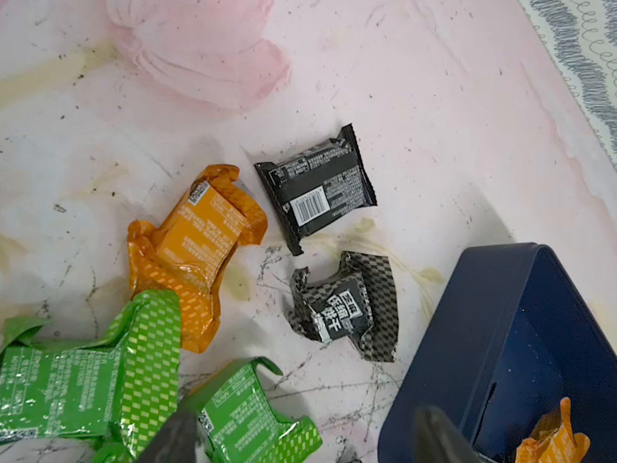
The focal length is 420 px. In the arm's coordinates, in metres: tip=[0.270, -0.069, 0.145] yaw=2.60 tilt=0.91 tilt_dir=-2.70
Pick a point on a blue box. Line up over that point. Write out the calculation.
Blue box: at (497, 305)
Going straight down, the gripper lands at: (154, 374)
Error right in the picture ~ 0.213 m
Error up in the picture ~ 0.029 m
Picture right, in the arm's axes = (cos(yaw), sin(yaw)) = (cos(2.60), sin(2.60)) = (-0.857, 0.516)
Picture up, in the arm's axes = (-sin(yaw), cos(yaw)) = (-0.516, -0.857)
Move = error right * picture right + error up * picture up = 0.213 * (-0.857, 0.516) + 0.029 * (-0.516, -0.857) = (-0.198, 0.085) m
New position = tip + move = (0.270, -0.069) + (-0.198, 0.085) = (0.072, 0.016) m
Length of the move = sqrt((-0.198)**2 + 0.085**2) = 0.215 m
Lined up to begin with (within 0.02 m)? 0.215 >= 0.02, so no
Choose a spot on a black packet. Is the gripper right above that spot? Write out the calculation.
Black packet: at (316, 186)
Going straight down, the gripper lands at: (154, 374)
Error right in the picture ~ 0.085 m
Error up in the picture ~ 0.094 m
Picture right, in the arm's axes = (cos(yaw), sin(yaw)) = (cos(2.60), sin(2.60)) = (-0.857, 0.516)
Picture up, in the arm's axes = (-sin(yaw), cos(yaw)) = (-0.516, -0.857)
Move = error right * picture right + error up * picture up = 0.085 * (-0.857, 0.516) + 0.094 * (-0.516, -0.857) = (-0.121, -0.037) m
New position = tip + move = (0.270, -0.069) + (-0.121, -0.037) = (0.149, -0.106) m
Length of the move = sqrt((-0.121)**2 + (-0.037)**2) = 0.127 m
Lined up (within 0.02 m)? 0.127 >= 0.02, so no
